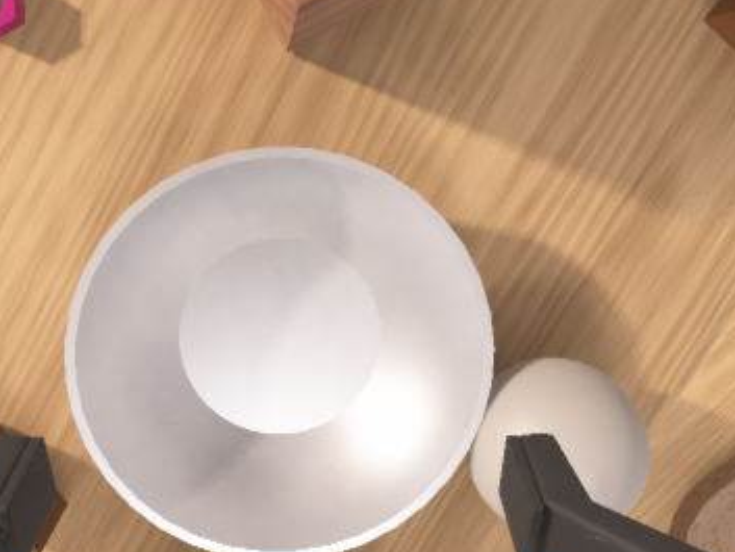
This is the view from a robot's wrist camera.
Operator: what is distance between the ball seen at (577, 423) and the bowl seen at (280, 353)
In mm, please.
Robot: 97 mm
Operator: Say the depth of the ball seen at (577, 423). In mm, please.
Robot: 216 mm
Operator: Guess how far pixel (729, 315) is from the lens. In mm, please.
Robot: 276 mm
